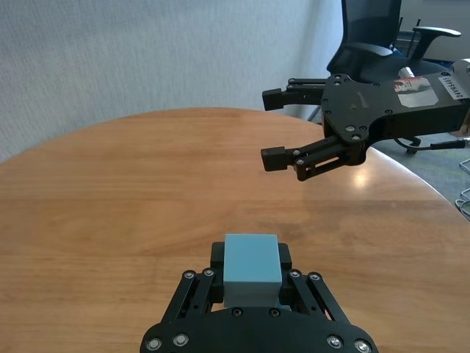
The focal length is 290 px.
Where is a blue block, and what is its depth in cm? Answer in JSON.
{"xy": [252, 264], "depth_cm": 14.8}
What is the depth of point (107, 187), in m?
0.345
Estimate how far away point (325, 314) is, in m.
0.123
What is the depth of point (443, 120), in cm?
21.1
